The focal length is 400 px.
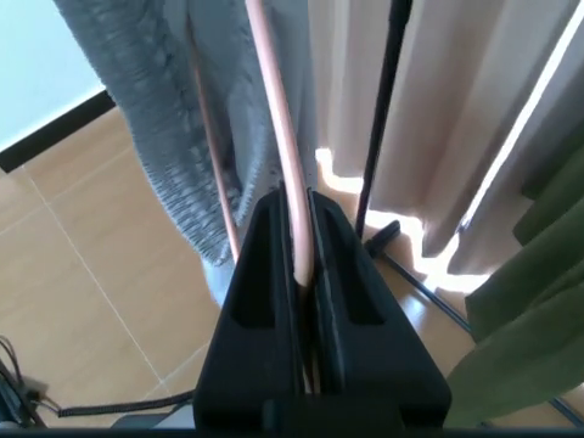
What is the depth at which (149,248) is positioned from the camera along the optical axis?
1236mm

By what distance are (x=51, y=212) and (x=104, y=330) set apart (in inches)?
20.09

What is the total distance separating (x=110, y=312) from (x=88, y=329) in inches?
2.98

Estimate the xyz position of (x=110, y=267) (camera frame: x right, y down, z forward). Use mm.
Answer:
(-577, 152, 1215)

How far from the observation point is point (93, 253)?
124.2 centimetres

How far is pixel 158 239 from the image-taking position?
1.249 m

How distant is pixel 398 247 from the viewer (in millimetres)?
1177

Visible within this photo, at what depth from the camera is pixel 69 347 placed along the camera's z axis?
1089 millimetres

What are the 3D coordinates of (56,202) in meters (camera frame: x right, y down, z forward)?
(-0.840, -0.059, 1.353)

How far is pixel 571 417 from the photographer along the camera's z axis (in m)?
0.913

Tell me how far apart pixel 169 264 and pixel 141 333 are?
219mm

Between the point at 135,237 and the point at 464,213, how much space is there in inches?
37.86

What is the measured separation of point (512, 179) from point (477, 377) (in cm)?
41.6

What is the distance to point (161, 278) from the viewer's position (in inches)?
46.55

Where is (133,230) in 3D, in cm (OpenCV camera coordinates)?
(-52.5, 3.8, 127.4)

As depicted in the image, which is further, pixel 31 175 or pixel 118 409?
pixel 31 175

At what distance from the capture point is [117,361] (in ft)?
3.480

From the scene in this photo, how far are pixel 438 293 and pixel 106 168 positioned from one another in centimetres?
118.2

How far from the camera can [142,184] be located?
135.5 cm
